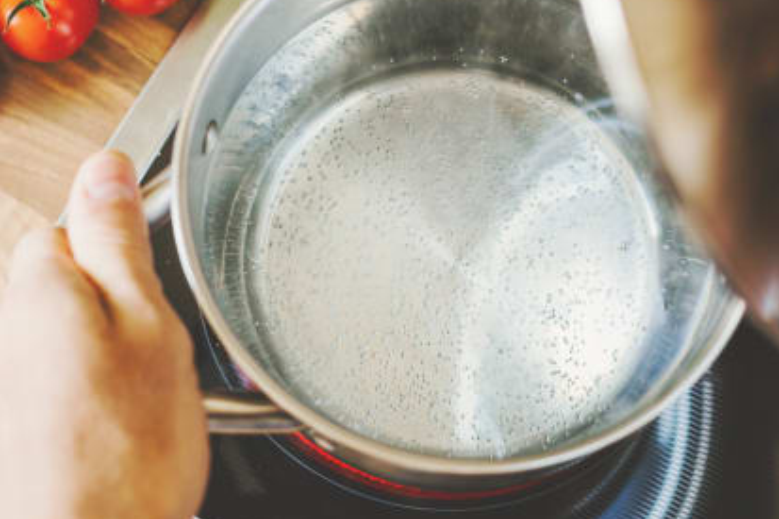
**The spot at (x=581, y=374) — depth?**
roughly 50.1 cm

**Measured from the camera, is the pot handle at (x=219, y=399) farther than the saucepan? Yes or no?**
no

**what is the distance from camera to the spot at (x=461, y=108) minus the distance to the spot at (x=772, y=276)**
roughly 19.0 cm

**Estimate how far from the lens the pot rim is.**
roughly 39.2 cm

**Distance between the spot at (x=461, y=108) and the pot handle at (x=219, y=399) please**
roughly 20.2 cm

**What's the distance from my viewpoint to the spot at (x=738, y=221)?**
roughly 36.4 cm

